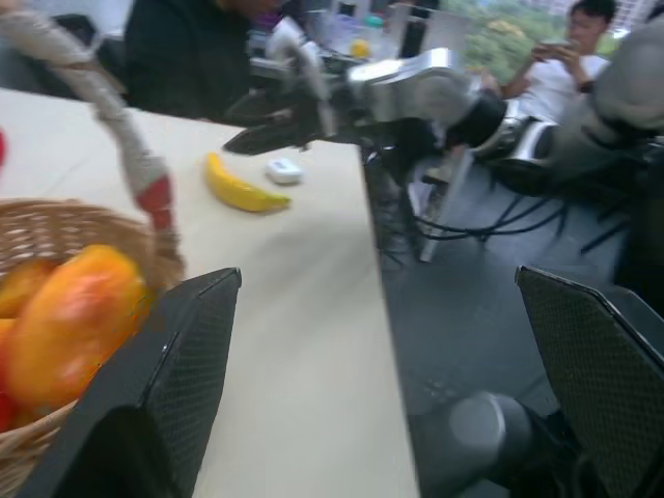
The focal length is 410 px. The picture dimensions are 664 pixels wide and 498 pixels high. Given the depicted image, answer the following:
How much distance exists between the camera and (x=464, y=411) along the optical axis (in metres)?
0.456

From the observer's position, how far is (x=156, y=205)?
23.4 cm

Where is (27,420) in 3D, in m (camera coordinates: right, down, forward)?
(-0.156, 0.088, 0.209)

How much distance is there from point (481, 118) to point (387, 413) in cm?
28.4

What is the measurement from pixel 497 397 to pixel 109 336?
0.395 metres

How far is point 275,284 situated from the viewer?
408 mm

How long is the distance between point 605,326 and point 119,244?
313mm

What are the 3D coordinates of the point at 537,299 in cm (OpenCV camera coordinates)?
(4.7, 1.1, 9.2)

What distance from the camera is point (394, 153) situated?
16.74 inches

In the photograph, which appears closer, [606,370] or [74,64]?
[606,370]

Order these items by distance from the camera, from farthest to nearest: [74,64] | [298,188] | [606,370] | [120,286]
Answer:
1. [298,188]
2. [120,286]
3. [74,64]
4. [606,370]

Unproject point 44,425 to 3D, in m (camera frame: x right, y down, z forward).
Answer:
(-0.122, 0.075, 0.173)

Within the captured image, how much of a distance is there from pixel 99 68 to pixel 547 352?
0.223m

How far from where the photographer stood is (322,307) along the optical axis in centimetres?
39.5

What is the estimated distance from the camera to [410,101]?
371 millimetres

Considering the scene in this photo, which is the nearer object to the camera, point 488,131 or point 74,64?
point 74,64

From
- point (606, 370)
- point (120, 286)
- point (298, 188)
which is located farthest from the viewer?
point (298, 188)

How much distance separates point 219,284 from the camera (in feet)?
0.282

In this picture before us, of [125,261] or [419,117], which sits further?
[419,117]

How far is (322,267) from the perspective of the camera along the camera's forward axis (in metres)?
0.444

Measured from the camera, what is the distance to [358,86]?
35.9cm

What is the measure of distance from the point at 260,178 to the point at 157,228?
0.338 metres

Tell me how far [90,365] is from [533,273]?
0.220 meters
